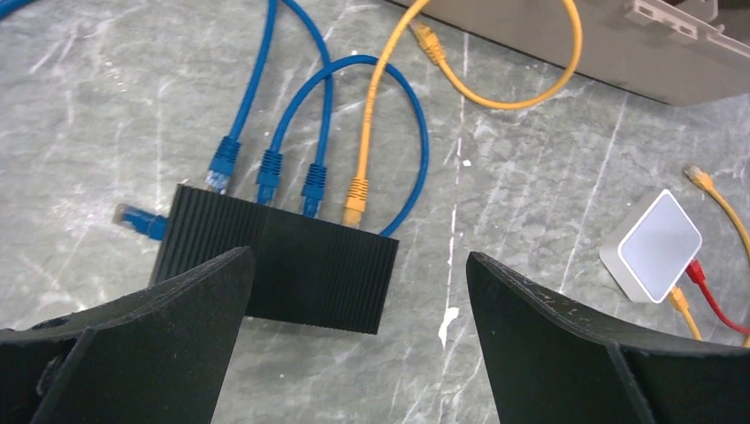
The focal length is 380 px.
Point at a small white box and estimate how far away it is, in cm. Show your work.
Pixel: (649, 249)
Edge pixels: (622, 223), (683, 272)
Size in pixels = sqrt((683 - 622)^2 + (272 - 223)^2) = 78 px
True size ≈ 7.6 cm
Depth = focal length * true size / size in pixels = 380 * 7.6 / 78 = 37.0 cm
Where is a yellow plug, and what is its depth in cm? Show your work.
Pixel: (355, 202)
Edge pixels: (351, 226), (359, 179)
Size in pixels = sqrt((359 - 351)^2 + (226 - 179)^2) = 48 px
True size ≈ 3.2 cm
Depth = focal length * true size / size in pixels = 380 * 3.2 / 48 = 25.3 cm
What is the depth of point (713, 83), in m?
0.361
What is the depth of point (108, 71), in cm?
23.2
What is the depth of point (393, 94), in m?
0.303
